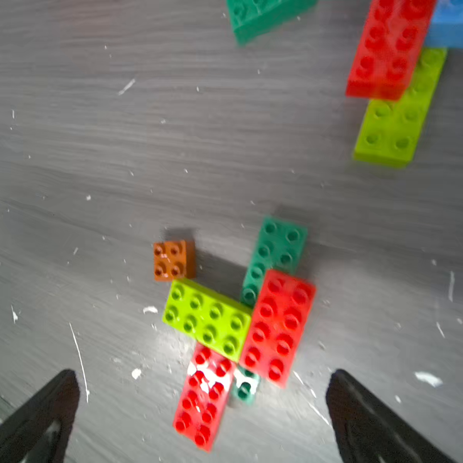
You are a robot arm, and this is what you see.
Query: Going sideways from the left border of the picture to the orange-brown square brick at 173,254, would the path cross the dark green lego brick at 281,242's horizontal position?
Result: no
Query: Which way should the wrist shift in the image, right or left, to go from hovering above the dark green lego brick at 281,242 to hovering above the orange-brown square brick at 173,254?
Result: left
